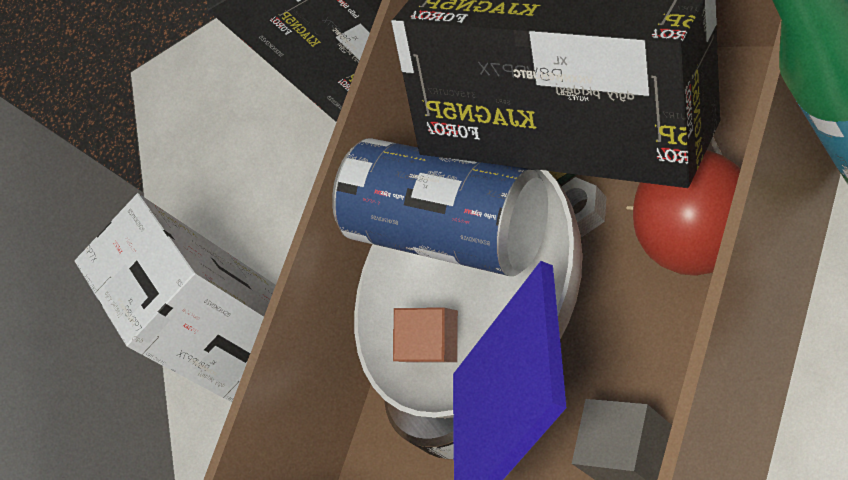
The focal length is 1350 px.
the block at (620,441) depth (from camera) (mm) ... 779
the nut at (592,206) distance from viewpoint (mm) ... 889
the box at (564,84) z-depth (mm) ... 751
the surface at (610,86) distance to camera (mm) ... 739
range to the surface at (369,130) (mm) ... 920
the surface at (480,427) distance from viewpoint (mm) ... 744
